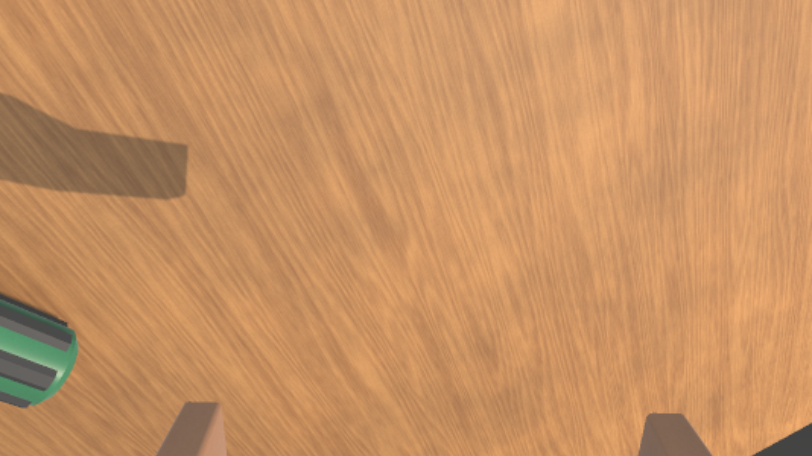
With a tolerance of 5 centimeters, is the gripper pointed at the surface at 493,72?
Nope

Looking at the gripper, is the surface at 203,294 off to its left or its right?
Left

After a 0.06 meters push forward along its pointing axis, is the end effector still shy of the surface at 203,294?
Yep

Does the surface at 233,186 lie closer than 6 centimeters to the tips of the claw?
Nope

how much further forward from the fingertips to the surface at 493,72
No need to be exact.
4 inches

